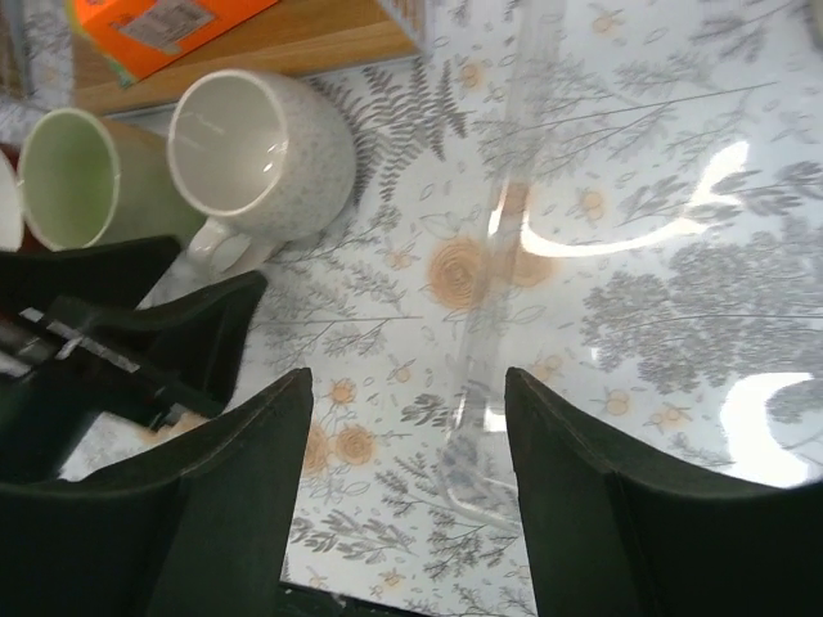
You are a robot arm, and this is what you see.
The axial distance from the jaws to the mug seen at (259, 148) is 0.213m.
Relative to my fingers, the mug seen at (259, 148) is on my left.
